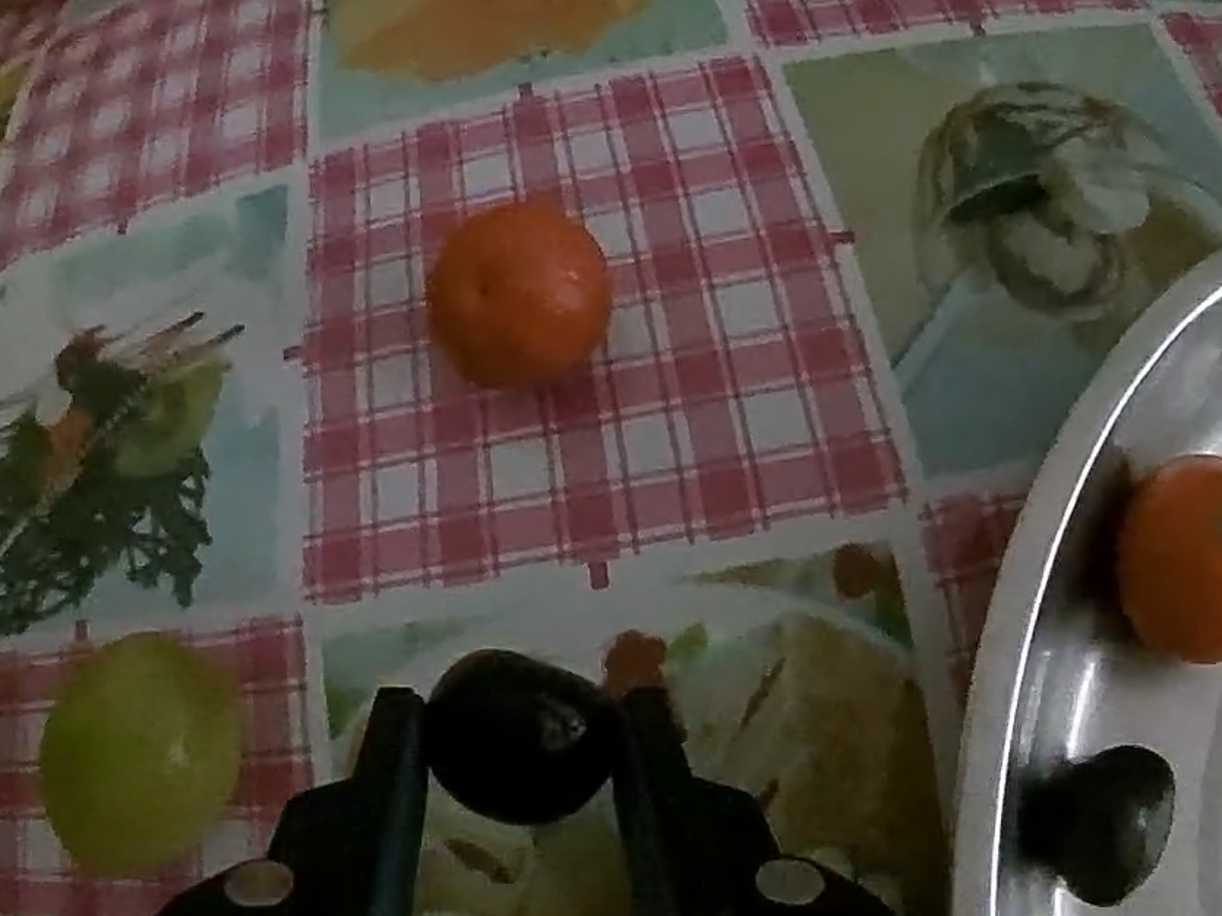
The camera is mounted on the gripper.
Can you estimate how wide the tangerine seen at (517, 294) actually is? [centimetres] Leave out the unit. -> 3.5
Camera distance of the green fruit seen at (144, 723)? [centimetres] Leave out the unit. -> 14.7
